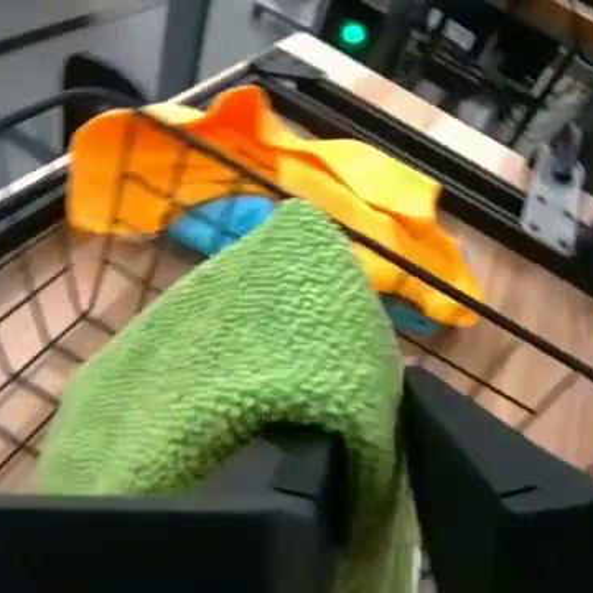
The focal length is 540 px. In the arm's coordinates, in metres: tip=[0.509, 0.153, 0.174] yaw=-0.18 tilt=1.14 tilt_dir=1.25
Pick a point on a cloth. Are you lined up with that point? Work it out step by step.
Cloth: at (376, 195)
Spot straight below the gripper: (379, 394)
Offset right in the image ~ 0.064 m
Offset up in the image ~ 0.273 m
Image right, in the arm's axes = (cos(yaw), sin(yaw)) = (cos(-0.18), sin(-0.18)) = (0.984, -0.179)
Image up, in the arm's axes = (-sin(yaw), cos(yaw)) = (0.179, 0.984)
Move = offset right * image right + offset up * image up = 0.064 * (0.984, -0.179) + 0.273 * (0.179, 0.984) = (0.112, 0.257) m
Goal = tip + move = (0.509, 0.153) + (0.112, 0.257) = (0.621, 0.410) m
Distance to move = sqrt(0.112**2 + 0.257**2) = 0.280 m
Lined up (within 0.02 m)? 0.280 >= 0.02, so no
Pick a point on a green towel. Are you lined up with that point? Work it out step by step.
Green towel: at (262, 346)
Spot straight below the gripper: (379, 394)
Offset right in the image ~ -0.027 m
Offset up in the image ~ -0.002 m
Image right, in the arm's axes = (cos(yaw), sin(yaw)) = (cos(-0.18), sin(-0.18)) = (0.984, -0.179)
Image up, in the arm's axes = (-sin(yaw), cos(yaw)) = (0.179, 0.984)
Move = offset right * image right + offset up * image up = -0.027 * (0.984, -0.179) + (-0.002) * (0.179, 0.984) = (-0.027, 0.003) m
Goal = tip + move = (0.509, 0.153) + (-0.027, 0.003) = (0.482, 0.156) m
Distance to move = sqrt((-0.027)**2 + 0.003**2) = 0.027 m
Lined up (within 0.02 m)? 0.027 >= 0.02, so no
